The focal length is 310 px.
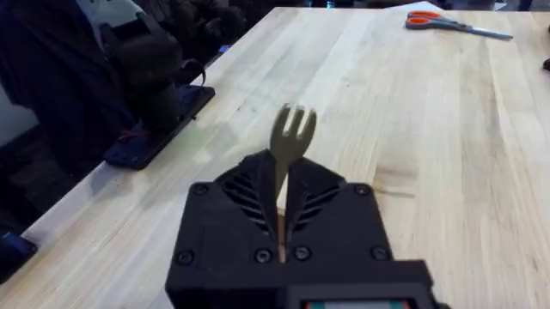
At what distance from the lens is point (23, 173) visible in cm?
164.7

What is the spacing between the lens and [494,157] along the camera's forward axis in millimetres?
364

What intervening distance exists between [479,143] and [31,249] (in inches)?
20.67

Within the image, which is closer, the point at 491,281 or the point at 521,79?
the point at 491,281

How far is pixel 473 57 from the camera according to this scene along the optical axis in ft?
1.786

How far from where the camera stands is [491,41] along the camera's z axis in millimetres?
577

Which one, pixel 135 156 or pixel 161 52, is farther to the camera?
pixel 135 156

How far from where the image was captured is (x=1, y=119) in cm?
170.5

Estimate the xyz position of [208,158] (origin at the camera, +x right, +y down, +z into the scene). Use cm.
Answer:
(-9.3, 1.1, 41.9)

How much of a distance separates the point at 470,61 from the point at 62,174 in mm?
1790

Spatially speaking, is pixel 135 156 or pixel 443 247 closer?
pixel 443 247

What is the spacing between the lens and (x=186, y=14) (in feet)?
7.049

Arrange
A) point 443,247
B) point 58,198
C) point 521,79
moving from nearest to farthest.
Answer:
point 443,247
point 521,79
point 58,198

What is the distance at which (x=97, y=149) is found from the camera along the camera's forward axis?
1.392 metres

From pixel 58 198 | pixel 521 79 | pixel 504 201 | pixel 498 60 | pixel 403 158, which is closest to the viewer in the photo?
pixel 504 201

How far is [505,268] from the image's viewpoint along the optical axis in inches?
10.56

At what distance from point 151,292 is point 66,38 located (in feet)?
3.905

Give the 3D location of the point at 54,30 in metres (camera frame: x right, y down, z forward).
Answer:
(-0.786, -0.422, 1.101)

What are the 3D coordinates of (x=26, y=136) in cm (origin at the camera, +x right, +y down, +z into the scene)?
(-145.1, -7.7, 180.5)

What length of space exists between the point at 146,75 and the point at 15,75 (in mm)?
1078

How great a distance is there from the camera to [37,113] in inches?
48.05

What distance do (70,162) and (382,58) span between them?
1.345 m

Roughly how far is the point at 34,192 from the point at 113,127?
0.571 m
